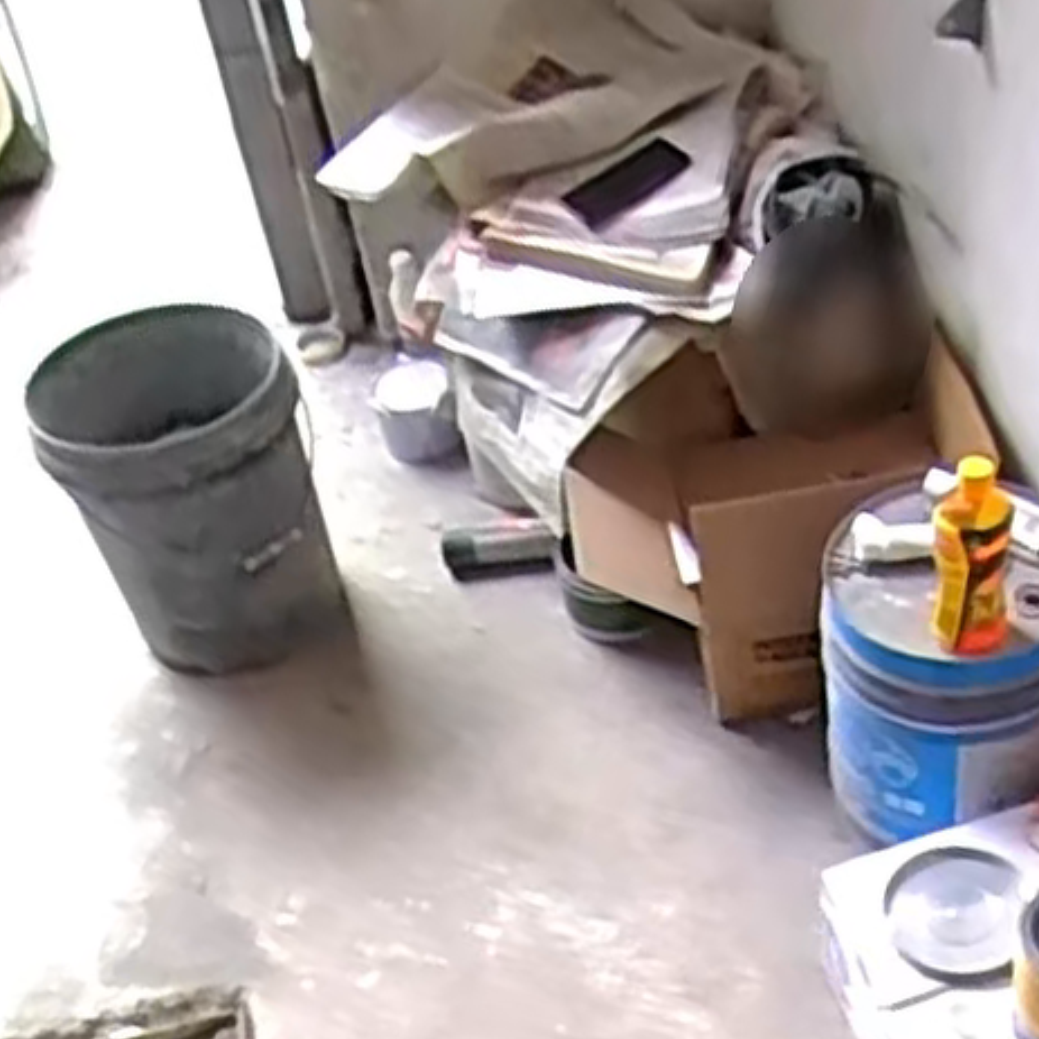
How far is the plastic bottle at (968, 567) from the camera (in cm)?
133.3
